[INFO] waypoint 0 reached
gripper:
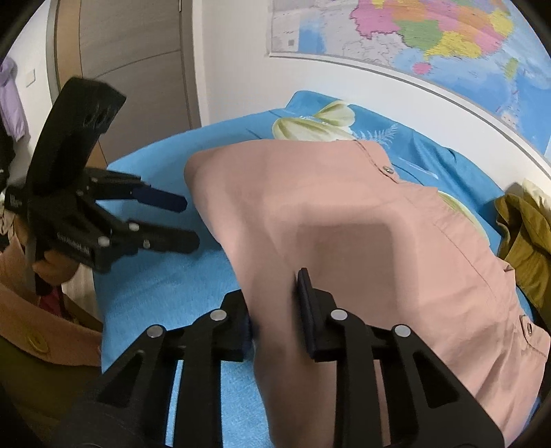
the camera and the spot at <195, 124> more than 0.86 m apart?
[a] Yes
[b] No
a
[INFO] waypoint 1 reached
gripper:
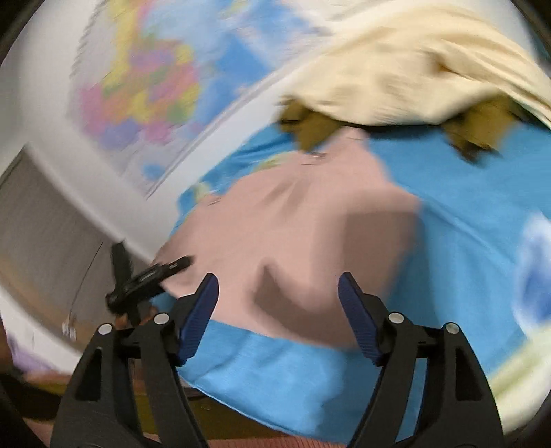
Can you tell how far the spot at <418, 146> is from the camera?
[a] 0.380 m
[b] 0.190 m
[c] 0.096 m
b
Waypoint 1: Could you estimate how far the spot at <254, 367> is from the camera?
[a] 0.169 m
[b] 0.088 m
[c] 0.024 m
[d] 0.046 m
a
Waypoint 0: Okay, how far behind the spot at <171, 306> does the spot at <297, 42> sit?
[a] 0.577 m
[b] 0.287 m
b
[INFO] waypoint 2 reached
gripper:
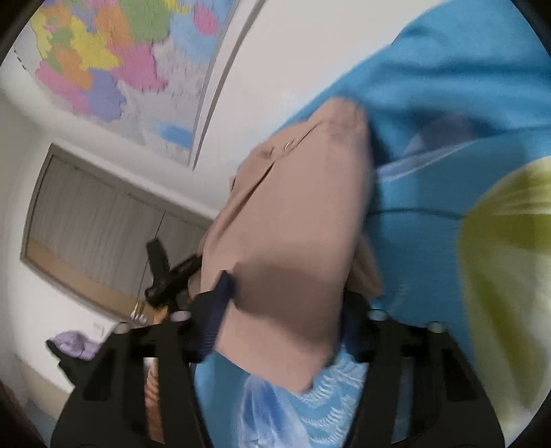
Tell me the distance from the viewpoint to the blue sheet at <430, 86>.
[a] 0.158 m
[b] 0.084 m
b
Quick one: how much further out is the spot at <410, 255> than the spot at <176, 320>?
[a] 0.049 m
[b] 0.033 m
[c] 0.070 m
b
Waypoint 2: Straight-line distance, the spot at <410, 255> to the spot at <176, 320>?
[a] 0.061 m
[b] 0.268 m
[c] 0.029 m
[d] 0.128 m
d
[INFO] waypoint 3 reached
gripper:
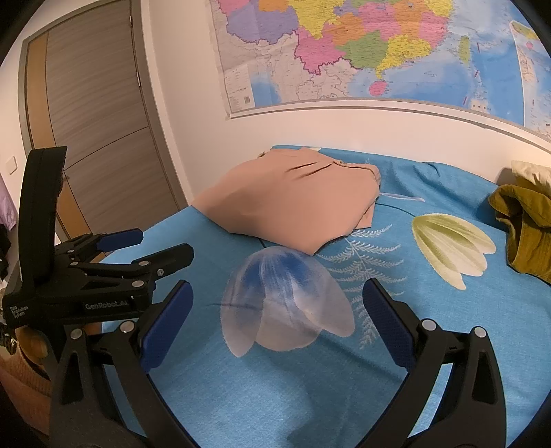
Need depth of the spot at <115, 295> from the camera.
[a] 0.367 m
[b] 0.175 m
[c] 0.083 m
c
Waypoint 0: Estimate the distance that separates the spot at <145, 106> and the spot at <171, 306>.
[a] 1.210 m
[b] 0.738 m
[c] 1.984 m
a
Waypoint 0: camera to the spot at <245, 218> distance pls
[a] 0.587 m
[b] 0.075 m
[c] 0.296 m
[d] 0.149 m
d
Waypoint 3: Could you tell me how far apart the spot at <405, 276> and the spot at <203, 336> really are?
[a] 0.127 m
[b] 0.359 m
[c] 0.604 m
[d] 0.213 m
d
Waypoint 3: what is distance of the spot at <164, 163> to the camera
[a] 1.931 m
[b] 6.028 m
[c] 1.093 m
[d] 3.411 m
c
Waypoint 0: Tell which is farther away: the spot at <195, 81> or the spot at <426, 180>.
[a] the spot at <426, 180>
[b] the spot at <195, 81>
b
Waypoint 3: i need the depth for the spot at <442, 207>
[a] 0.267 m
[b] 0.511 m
a
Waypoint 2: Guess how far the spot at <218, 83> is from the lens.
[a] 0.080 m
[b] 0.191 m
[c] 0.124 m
b
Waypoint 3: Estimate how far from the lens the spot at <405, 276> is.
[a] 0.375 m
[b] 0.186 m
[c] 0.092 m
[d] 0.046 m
b
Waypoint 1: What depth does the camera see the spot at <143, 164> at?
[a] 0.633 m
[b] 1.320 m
a
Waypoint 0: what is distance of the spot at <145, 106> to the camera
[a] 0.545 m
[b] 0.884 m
b
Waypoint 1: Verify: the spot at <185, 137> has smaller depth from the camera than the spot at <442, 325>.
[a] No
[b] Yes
a
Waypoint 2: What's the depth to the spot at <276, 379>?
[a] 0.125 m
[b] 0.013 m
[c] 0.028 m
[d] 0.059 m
a
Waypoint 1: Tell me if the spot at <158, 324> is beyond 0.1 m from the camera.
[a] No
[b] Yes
a
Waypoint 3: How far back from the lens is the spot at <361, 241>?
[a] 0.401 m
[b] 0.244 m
b
